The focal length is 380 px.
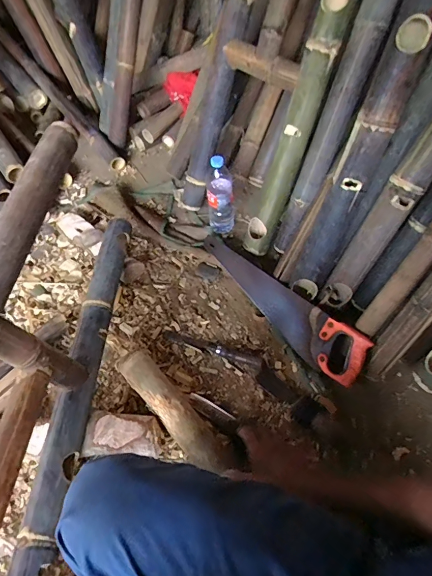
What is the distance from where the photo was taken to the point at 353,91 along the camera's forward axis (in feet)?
2.373

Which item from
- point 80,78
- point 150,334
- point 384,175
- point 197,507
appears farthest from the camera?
point 80,78

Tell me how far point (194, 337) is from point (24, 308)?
425 millimetres

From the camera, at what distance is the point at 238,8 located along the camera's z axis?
2.724 ft

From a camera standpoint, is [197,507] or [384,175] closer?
[197,507]

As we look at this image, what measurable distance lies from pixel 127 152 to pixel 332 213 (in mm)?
856

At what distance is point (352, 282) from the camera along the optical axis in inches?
32.52

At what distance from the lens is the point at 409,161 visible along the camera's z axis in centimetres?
67.0

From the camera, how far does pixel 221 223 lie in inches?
41.87

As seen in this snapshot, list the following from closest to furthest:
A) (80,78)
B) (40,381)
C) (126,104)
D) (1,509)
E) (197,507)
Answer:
1. (197,507)
2. (1,509)
3. (40,381)
4. (126,104)
5. (80,78)

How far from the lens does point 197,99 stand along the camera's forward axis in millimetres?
1179

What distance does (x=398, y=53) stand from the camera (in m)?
0.631

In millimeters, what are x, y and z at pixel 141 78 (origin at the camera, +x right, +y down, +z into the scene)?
(-271, -765, 1384)

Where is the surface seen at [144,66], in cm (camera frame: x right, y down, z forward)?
(-26.4, -81.7, 139.7)

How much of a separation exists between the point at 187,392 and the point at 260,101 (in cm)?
87.9

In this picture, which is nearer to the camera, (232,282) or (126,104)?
(232,282)

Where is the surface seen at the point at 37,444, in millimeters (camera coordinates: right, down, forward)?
(-332, 291, 703)

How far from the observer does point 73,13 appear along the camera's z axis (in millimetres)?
1144

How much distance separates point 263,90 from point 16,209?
0.844 meters

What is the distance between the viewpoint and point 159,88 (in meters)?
1.371

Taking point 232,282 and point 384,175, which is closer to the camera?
point 384,175

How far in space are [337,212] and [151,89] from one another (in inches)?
37.89

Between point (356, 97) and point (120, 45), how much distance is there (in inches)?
30.85
